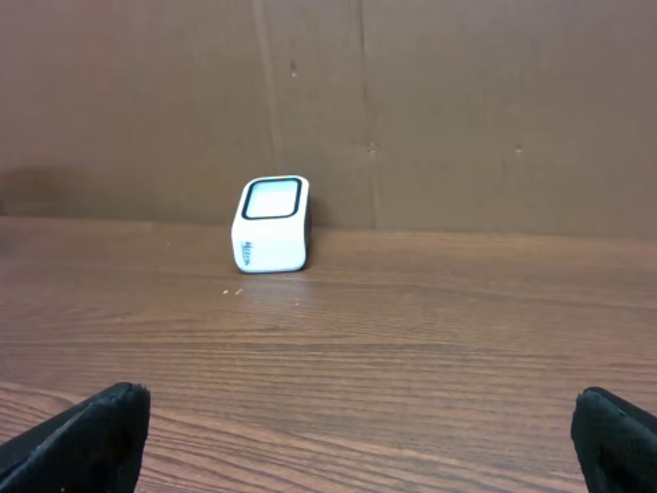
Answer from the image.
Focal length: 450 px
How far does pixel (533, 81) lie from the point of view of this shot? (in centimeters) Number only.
50.4
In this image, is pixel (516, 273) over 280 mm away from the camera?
Yes.
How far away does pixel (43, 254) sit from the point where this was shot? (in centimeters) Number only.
70.4
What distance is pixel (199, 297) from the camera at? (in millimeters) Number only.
527
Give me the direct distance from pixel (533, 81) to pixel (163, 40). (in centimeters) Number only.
50.6
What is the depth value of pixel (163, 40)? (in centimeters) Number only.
64.7
